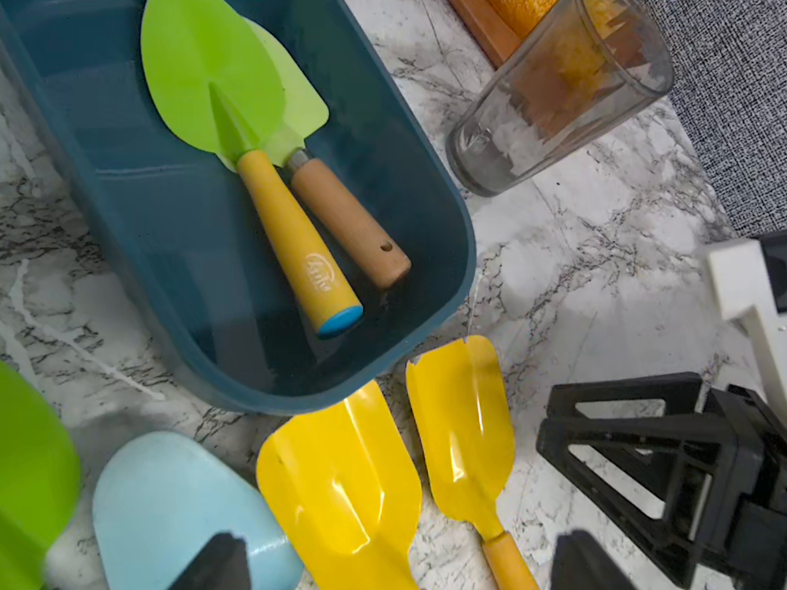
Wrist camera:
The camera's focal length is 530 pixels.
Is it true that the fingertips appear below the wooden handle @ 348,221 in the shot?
yes
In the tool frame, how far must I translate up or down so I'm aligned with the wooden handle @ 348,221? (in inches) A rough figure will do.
down: 1 inch
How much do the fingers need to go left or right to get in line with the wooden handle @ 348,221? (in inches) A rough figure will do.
1 inch left
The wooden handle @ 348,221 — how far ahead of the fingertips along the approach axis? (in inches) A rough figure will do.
8 inches
